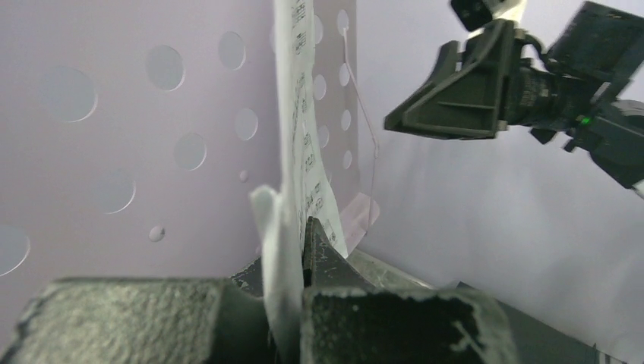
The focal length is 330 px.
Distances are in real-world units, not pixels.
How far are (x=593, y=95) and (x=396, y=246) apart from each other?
27.08 inches

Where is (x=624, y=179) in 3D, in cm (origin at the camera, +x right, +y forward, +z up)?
(28.9, 30.9, 0.4)

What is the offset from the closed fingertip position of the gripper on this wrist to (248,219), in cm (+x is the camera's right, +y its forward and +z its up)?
(-4.2, 7.0, -0.6)

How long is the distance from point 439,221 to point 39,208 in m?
0.816

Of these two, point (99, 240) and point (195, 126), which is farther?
point (195, 126)

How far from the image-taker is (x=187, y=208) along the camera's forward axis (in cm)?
17.9

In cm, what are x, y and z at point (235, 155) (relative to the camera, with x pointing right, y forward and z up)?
(-5.3, 20.0, 1.8)

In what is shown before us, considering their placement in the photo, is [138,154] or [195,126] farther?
[195,126]

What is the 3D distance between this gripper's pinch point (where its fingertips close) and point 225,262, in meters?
0.089

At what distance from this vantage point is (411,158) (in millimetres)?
808

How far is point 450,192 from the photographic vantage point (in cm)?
78.0

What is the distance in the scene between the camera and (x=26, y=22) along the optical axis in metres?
0.114

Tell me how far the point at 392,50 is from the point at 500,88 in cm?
50.4

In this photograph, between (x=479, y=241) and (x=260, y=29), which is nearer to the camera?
(x=260, y=29)

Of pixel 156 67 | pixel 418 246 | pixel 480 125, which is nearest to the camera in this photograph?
pixel 156 67

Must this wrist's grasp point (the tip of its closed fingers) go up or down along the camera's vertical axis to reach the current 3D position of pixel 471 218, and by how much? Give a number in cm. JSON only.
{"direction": "down", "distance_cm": 6.5}

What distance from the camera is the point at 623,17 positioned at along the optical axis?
0.902ft

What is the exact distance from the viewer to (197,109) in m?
0.173

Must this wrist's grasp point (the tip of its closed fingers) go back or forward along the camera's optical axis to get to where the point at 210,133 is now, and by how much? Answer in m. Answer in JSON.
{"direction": "forward", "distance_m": 0.034}

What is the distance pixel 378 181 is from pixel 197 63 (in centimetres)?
75.9

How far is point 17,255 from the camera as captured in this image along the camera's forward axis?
0.413 feet

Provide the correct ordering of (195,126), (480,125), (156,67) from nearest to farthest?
(156,67) → (195,126) → (480,125)

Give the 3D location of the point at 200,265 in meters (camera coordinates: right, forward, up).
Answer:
(-0.072, 0.196, -0.049)

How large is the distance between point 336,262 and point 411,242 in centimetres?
85.8

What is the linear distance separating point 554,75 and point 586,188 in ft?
1.385

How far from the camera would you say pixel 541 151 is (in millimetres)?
633

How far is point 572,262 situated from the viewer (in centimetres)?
67.5
